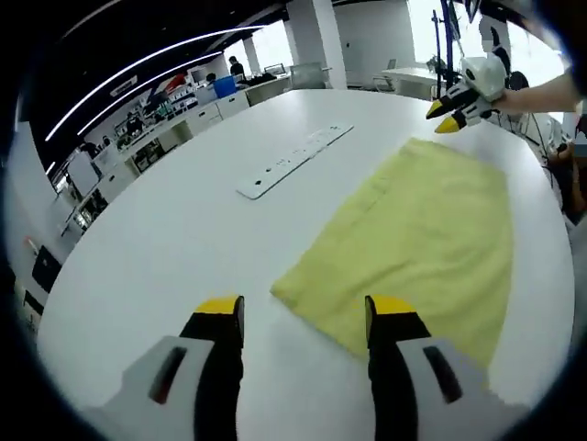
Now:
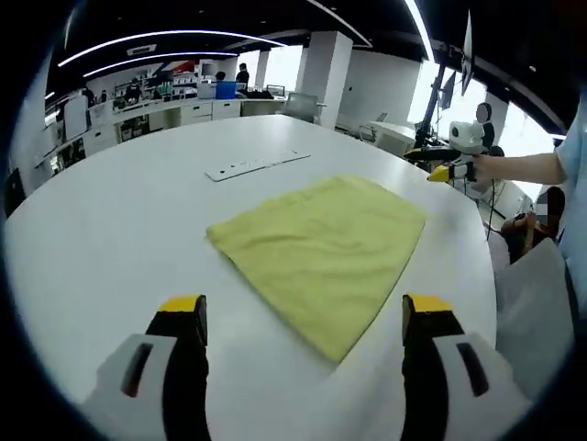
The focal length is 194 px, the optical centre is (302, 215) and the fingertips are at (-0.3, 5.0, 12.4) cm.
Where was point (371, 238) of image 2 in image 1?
[475, 230]
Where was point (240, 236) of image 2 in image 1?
[327, 288]
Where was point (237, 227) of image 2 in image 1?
[315, 274]
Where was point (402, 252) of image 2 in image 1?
[506, 238]
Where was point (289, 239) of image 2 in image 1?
[393, 272]
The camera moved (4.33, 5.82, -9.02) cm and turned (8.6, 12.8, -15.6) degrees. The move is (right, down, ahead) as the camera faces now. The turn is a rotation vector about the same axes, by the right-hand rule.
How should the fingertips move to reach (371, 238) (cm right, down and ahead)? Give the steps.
Match in image 1: (475, 230)
Lens distortion: too large to triangulate
Estimated depth ≈ 28.2 cm
Right of the camera ≈ 10.6 cm
Down from the camera ≈ 3.4 cm
Offset = (right, down, depth) - fingertips = (10.6, 3.4, 28.2) - (-0.3, 5.0, 12.4) = (10.9, -1.6, 15.8) cm
Between the fingers? no
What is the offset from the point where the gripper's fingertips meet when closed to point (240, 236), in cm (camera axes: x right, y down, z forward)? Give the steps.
Match in image 1: (327, 288)
Lens distortion: small
Without the rotation = (327, 288) rotated by (-8.6, -12.8, 15.6) degrees = (258, 322)
Disparity in y = 322 - 236 = 86 px
Pixels from centre = 322 - 215 = 107 px
Depth = (focal length · move down - pixels from centre · move ahead) / disparity = (194 · 5.82 - 107 · (-9.02)) / 86 = (1129.08 - (-965.14)) / 86 = 2094.22 / 86 = 24.4 cm
Right of the camera ≈ -8.1 cm
Down from the camera ≈ 2.7 cm
Offset = (right, down, depth) - fingertips = (-8.1, 2.7, 24.4) - (-0.3, 5.0, 12.4) = (-7.8, -2.3, 12.0) cm
Between the fingers? no
